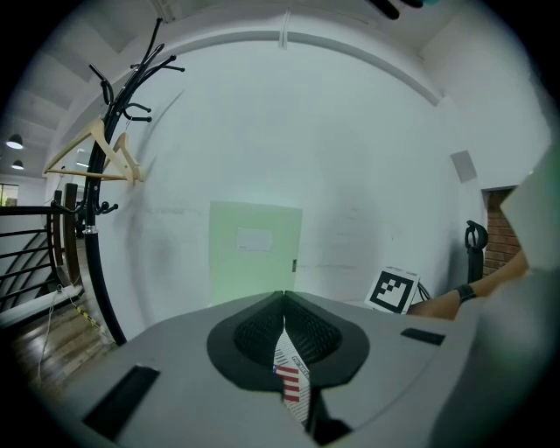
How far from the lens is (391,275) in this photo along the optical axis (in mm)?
160

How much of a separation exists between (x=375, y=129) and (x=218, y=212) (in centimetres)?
71.1

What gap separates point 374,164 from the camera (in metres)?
0.444

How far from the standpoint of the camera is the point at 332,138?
42.8 centimetres

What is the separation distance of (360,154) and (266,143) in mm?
360

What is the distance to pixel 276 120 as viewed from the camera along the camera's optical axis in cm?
41.2

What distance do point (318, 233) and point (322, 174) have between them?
203 millimetres

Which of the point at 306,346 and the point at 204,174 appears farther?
the point at 204,174

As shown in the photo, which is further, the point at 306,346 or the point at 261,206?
the point at 261,206

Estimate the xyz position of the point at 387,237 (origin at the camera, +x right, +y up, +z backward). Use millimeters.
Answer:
(429, -51, -454)

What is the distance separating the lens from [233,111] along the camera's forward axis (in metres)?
0.399

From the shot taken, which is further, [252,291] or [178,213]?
[178,213]

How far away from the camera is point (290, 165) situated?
1.383 feet

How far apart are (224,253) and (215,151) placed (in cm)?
35.1

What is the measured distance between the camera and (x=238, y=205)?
316 millimetres

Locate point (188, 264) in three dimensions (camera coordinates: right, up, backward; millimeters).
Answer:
(-332, -141, -405)

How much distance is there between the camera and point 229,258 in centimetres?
32.8
